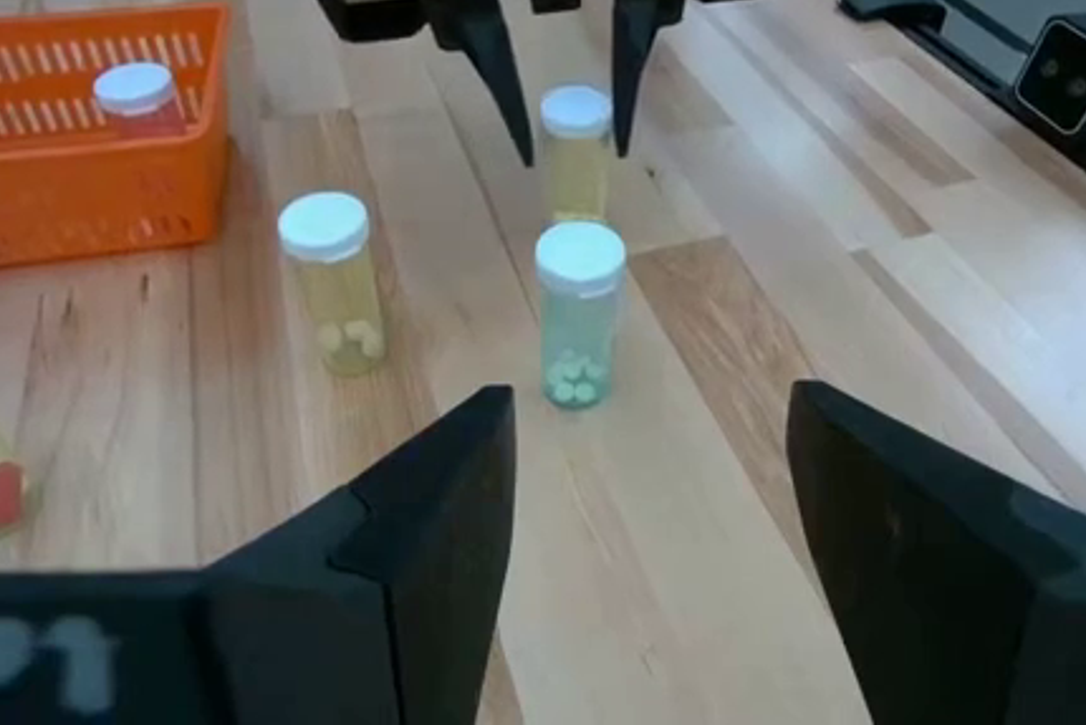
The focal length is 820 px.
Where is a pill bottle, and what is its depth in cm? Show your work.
Location: (319, 221)
Endpoints: (302, 289), (375, 278)
Size in pixels = √((375 - 302)² + (289 - 278)²) = 74 px
True size ≈ 2.2 cm
Depth = focal length × true size / size in pixels = 820 × 2.2 / 74 = 24.4 cm
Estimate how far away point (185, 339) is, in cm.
29.2
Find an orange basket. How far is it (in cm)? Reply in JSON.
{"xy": [44, 193], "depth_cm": 28.9}
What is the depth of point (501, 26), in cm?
30.5
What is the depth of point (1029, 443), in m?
0.271
